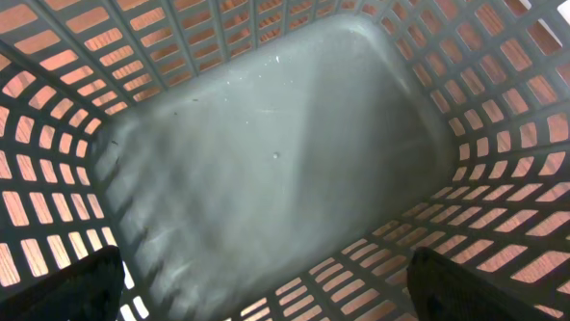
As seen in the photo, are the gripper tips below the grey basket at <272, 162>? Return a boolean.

True.

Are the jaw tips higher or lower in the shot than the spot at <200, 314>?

Higher.

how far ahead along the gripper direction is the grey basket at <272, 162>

About 22.4 centimetres.

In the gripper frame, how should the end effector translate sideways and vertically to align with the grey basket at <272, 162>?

Right by 0.9 centimetres and down by 8.4 centimetres.

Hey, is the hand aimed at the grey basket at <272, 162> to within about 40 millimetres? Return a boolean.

False

